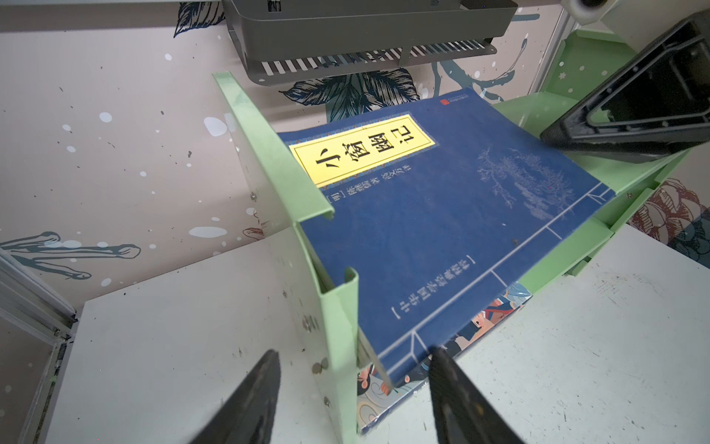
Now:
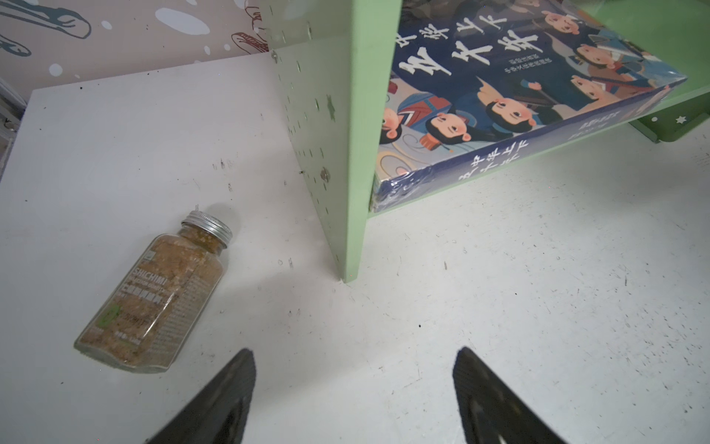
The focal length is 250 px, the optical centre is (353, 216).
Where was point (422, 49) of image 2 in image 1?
hidden
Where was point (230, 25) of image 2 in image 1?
[242, 225]
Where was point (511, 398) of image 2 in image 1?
on the gripper
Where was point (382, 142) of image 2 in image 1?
[359, 393]
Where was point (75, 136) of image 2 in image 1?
[120, 343]
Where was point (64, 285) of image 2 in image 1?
out of view
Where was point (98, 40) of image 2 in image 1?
[143, 256]
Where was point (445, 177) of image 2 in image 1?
[399, 406]
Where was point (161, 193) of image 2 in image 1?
[192, 391]
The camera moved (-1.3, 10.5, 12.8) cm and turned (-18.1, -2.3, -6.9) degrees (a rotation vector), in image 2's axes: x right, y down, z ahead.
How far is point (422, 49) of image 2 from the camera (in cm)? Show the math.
Match in image 1: hidden, so can't triangulate
Depth ≈ 16.9 cm
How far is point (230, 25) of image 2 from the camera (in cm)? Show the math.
Match in image 1: (242, 225)
Lens distortion: small, but non-square pixels can throw off triangulation
Depth ≈ 39.8 cm
